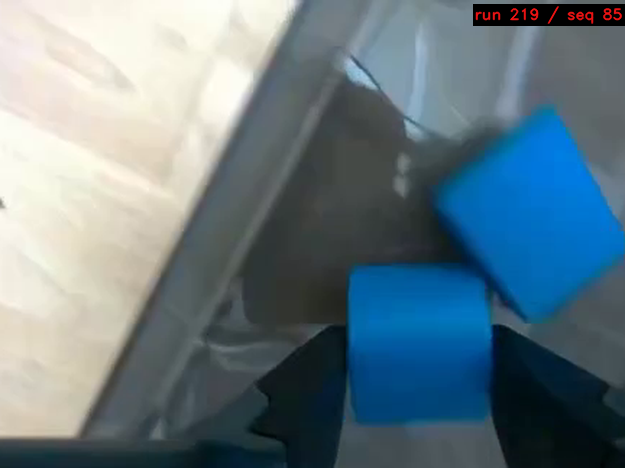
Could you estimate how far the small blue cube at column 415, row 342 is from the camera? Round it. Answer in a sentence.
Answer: Along the camera's viewing axis, the small blue cube at column 415, row 342 is 10 cm out.
